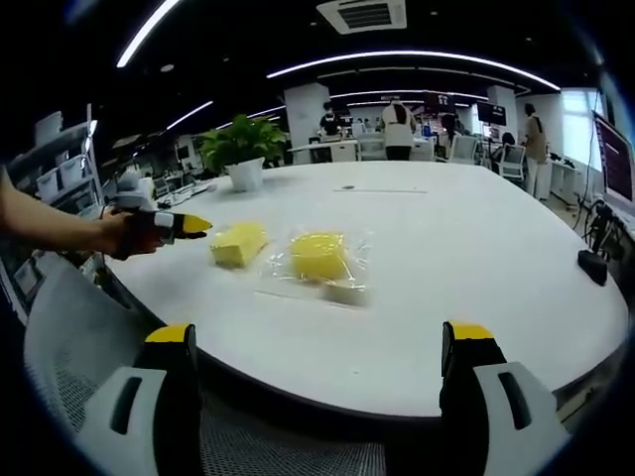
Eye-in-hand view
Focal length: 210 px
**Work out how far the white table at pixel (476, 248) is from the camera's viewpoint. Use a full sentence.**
The depth at the white table at pixel (476, 248) is 27.9 cm.

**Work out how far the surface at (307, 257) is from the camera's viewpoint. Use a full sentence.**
The depth at the surface at (307, 257) is 27.3 cm.

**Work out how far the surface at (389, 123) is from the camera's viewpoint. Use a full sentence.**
The depth at the surface at (389, 123) is 234.1 cm.

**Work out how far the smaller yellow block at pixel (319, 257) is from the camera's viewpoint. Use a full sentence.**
The depth at the smaller yellow block at pixel (319, 257) is 26.7 cm.

